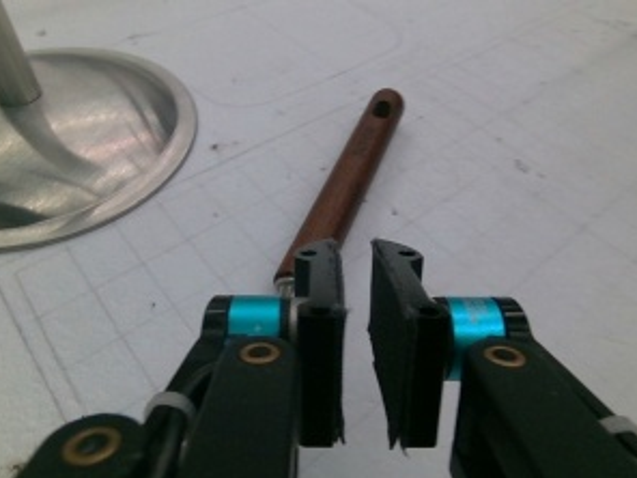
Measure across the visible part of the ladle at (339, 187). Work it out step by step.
True span ~ 1.6 cm
Edges: (327, 181), (361, 199)
Apparent span = sqrt((361 - 327)**2 + (199 - 181)**2) = 38 px
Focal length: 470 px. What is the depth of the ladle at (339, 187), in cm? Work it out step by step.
Depth = focal length * true span / apparent span = 470 * 1.6 / 38 = 19.8 cm
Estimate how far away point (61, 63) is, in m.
0.24
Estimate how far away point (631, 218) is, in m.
0.20
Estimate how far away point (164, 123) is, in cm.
22.2
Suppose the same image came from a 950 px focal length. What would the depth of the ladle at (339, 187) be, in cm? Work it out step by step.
Depth = focal length * true span / apparent span = 950 * 1.6 / 38 = 40.0 cm
